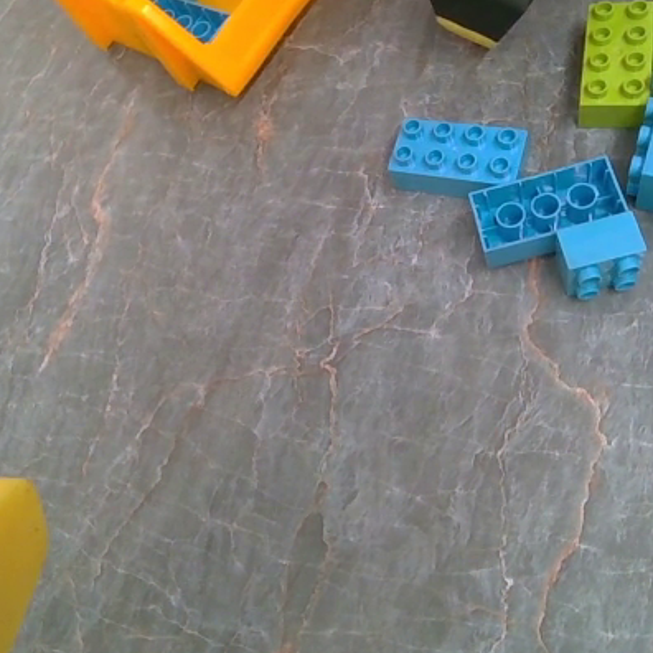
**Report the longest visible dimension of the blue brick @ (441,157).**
0.064 meters

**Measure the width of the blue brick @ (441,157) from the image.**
0.036 meters

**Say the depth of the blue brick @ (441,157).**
0.320 meters

